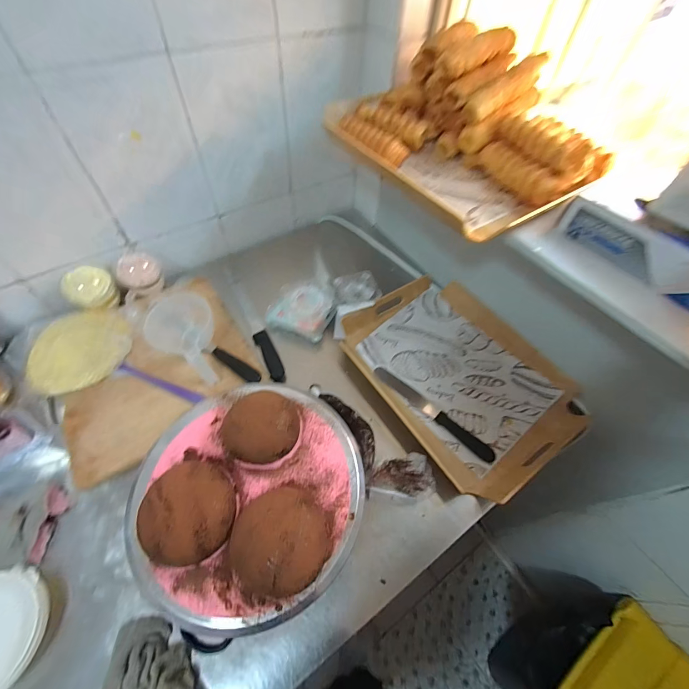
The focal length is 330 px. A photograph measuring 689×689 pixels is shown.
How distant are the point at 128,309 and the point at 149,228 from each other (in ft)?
0.615

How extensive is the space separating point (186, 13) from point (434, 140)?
450 millimetres

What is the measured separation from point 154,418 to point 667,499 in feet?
3.042

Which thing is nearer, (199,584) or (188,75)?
(199,584)

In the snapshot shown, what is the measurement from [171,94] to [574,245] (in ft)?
2.336

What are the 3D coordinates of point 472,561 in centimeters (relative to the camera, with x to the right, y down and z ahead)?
(44.0, 74.9, 114.6)

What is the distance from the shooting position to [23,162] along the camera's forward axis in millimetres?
543

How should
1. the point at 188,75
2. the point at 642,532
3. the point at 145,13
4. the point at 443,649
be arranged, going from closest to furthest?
the point at 145,13
the point at 188,75
the point at 642,532
the point at 443,649

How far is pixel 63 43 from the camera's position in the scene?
479mm

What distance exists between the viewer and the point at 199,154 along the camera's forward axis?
0.670 metres

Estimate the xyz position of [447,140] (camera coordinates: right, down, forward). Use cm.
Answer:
(18.5, -36.7, 59.6)

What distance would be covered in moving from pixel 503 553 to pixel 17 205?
157.3 cm

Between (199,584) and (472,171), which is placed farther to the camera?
(472,171)

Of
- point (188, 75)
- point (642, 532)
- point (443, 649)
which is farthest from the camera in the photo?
point (443, 649)

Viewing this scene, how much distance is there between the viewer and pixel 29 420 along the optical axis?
1.924 ft

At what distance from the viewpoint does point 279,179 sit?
80.9 centimetres

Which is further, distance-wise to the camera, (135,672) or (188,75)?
(188,75)

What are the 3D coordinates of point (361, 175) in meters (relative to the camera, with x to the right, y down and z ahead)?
(0.047, -0.470, 0.925)

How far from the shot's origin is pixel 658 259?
16.46 inches

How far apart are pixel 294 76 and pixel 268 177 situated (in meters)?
0.202

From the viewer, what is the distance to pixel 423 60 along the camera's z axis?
0.557m

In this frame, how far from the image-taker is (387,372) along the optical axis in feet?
2.221

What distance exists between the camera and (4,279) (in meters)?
0.620
